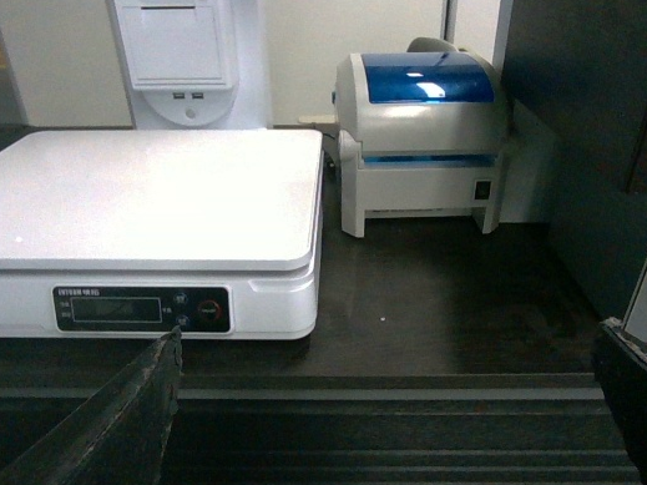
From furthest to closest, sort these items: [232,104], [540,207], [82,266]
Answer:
1. [232,104]
2. [540,207]
3. [82,266]

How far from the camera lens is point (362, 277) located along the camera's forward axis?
19.50 inches

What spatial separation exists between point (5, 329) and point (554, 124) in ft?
1.450

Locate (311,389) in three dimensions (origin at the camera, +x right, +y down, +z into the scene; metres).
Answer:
(-0.009, 0.113, 0.390)

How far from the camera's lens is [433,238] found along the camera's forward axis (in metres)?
0.554

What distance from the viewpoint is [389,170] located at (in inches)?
20.06

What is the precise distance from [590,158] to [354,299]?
9.06 inches

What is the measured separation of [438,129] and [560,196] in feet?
0.476

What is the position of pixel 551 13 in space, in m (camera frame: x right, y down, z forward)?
(0.171, -0.172, 0.370)

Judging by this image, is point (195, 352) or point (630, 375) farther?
point (195, 352)

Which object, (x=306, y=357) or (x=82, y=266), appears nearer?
(x=82, y=266)

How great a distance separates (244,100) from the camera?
0.657 meters

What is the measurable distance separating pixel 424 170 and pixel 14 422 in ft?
1.384

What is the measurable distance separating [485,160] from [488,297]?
0.473 feet

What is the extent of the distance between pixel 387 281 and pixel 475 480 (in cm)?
19.1

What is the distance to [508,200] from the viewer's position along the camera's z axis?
1.799 feet

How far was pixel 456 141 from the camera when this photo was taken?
19.47 inches

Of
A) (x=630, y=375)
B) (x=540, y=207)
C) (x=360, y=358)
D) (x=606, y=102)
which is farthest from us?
(x=540, y=207)

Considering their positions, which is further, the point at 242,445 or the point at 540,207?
the point at 540,207

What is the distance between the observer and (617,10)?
280 mm

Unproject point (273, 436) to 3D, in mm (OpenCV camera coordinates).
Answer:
(-40, 159, 415)

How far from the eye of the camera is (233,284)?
0.368m

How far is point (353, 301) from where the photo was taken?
0.462m
